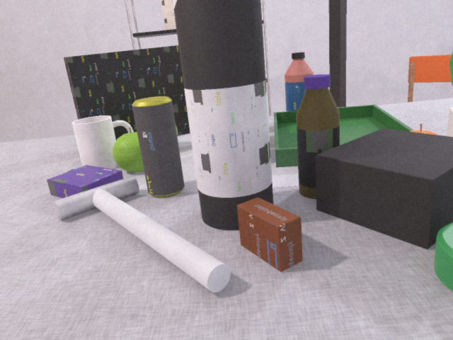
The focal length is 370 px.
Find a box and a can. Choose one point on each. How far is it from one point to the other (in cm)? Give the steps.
Box: pixel (82, 180), depth ≈ 54.2 cm
Can: pixel (158, 146), depth ≈ 48.9 cm
Offset across the image ≈ 13.1 cm
Depth offset = 54.2 − 48.9 = 5.3 cm
Distance = √(offset across the image² + depth offset²) = √(13.1² + 5.3²) = 14.1 cm
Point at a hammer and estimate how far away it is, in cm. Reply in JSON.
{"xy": [146, 231], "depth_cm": 38.0}
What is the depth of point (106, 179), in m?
0.547
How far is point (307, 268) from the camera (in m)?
0.331
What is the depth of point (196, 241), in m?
0.395
